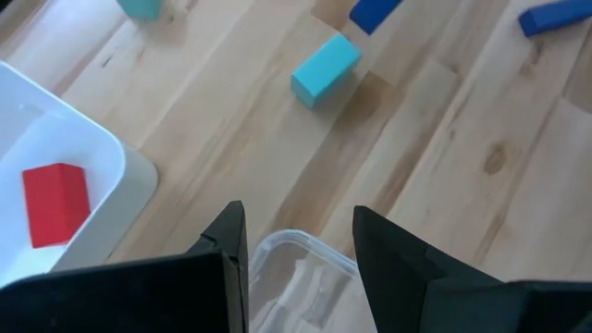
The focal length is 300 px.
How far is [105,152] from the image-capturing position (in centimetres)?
26.2

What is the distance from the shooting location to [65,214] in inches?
8.86

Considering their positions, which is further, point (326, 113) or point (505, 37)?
point (505, 37)

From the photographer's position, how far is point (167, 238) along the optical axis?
0.256 meters

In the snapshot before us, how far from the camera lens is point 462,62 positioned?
0.301 meters

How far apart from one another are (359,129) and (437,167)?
0.270ft

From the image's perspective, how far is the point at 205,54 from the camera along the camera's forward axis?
28.2 cm

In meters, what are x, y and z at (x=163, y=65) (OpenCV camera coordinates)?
(-0.126, -0.097, 0.278)

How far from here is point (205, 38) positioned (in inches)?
11.21

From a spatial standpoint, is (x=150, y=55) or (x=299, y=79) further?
(x=150, y=55)

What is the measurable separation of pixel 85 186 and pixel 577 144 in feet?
1.520

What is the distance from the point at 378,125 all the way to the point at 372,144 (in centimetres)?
2.0

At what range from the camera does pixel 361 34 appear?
29.8cm

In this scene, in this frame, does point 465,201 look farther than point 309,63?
Yes

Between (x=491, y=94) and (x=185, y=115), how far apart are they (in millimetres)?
299

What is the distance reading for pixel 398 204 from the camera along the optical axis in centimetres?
27.4

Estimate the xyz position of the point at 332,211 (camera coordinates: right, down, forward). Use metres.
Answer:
(0.031, 0.038, 0.269)

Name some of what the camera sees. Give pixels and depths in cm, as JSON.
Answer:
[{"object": "red block", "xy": [55, 189], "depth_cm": 22.7}]
